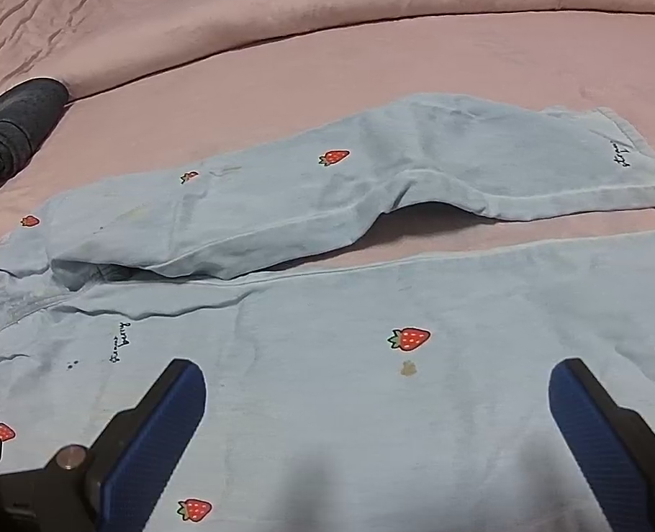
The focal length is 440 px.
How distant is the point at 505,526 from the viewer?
0.488 ft

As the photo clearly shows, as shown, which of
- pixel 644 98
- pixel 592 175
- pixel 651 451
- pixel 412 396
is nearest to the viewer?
pixel 651 451

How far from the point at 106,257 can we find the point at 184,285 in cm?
6.7

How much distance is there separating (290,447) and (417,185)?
16.8cm

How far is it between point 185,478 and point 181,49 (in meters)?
0.605

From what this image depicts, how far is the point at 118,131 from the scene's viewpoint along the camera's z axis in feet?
1.720

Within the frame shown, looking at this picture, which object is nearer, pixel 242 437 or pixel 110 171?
pixel 242 437

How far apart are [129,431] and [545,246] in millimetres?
242

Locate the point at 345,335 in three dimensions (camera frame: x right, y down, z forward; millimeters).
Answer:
(10, 38, 240)

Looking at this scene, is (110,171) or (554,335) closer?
(554,335)

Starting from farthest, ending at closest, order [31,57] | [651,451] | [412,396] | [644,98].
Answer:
[31,57] → [644,98] → [412,396] → [651,451]

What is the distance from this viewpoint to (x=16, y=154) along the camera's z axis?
538mm

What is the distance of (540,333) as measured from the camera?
0.210 metres

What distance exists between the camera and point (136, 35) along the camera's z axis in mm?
605

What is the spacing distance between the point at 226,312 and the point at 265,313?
27 mm

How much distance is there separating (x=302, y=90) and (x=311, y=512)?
1.380 ft

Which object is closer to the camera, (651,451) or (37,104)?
(651,451)

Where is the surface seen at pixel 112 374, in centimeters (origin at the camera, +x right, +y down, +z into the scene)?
(-13.9, 7.0, 25.5)

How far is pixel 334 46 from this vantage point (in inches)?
21.04

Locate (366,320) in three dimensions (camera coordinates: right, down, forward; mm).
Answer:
(21, 30, 244)

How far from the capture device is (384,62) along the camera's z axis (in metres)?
0.468

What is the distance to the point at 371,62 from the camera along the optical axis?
475 millimetres

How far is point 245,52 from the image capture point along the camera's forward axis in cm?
59.4
